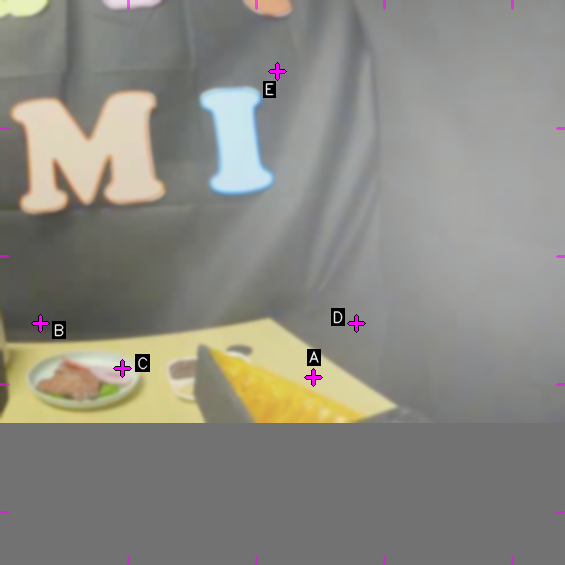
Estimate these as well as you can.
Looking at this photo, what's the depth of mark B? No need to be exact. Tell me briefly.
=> Seen from the camera, mark B lies at a depth of 774 mm.
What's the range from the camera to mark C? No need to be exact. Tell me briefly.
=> The distance from the camera to mark C is 624 mm.
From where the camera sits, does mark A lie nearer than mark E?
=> yep
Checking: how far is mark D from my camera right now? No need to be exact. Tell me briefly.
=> The camera sees mark D at a depth of 1124 mm.
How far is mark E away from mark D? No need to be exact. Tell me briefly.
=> The straight-line distance between mark E and mark D is 850 mm.
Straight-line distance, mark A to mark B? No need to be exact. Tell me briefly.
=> The segment joining mark A and mark B has a length of 672 mm.
